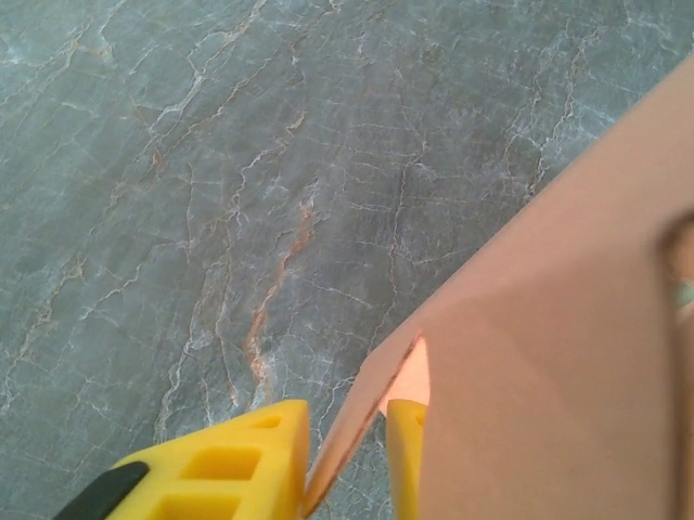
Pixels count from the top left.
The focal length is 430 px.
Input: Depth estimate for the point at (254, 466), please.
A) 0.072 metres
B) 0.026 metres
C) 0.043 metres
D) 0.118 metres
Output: A
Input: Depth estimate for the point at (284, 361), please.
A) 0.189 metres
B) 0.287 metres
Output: A
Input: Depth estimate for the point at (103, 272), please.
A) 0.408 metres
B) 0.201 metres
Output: B
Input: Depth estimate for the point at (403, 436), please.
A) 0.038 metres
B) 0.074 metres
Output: B
